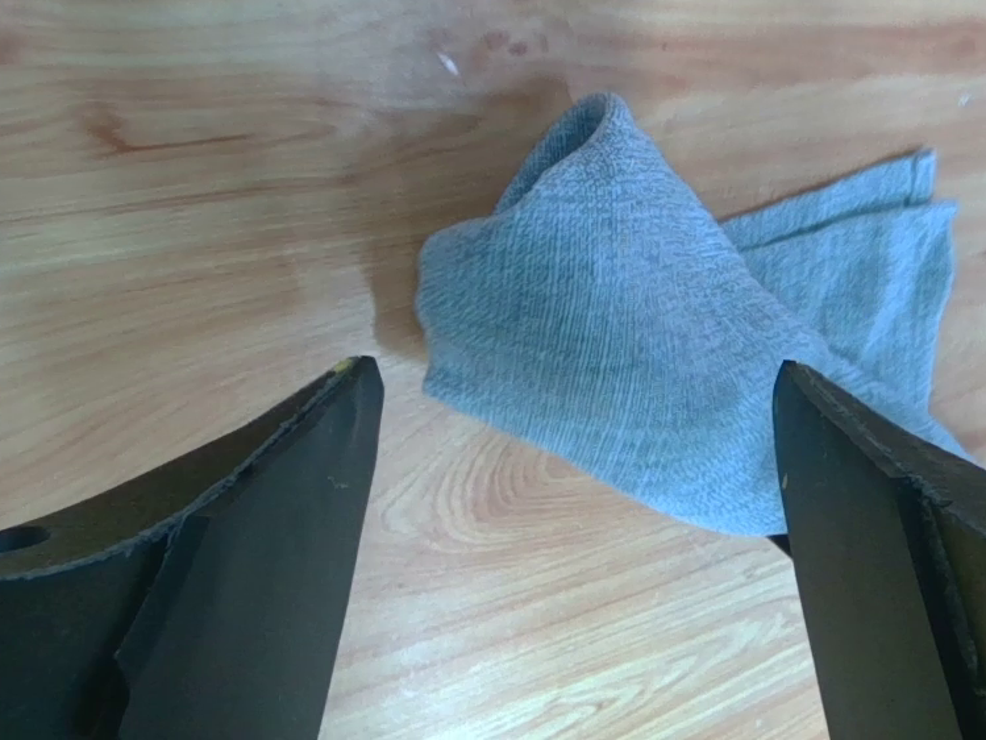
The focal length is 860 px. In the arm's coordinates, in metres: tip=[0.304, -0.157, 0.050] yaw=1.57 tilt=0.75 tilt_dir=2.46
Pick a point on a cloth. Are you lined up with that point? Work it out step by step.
Cloth: pixel (619, 314)
Going straight down, the gripper lands at: (531, 347)
Offset right in the picture ≈ 0.016 m
Offset up in the picture ≈ 0.005 m
Picture right, in the arm's axes = (cos(yaw), sin(yaw)) = (cos(1.57), sin(1.57)) = (0.001, 1.000)
Picture up, in the arm's axes = (-sin(yaw), cos(yaw)) = (-1.000, 0.001)
Move = offset right * picture right + offset up * picture up = 0.016 * (0.001, 1.000) + 0.005 * (-1.000, 0.001) = (-0.005, 0.016) m
Goal = tip + move = (0.304, -0.157) + (-0.005, 0.016) = (0.299, -0.141) m
Length of the move = sqrt((-0.005)^2 + 0.016^2) = 0.017 m
Lined up (within 0.02 m)? 0.017 < 0.02, so yes
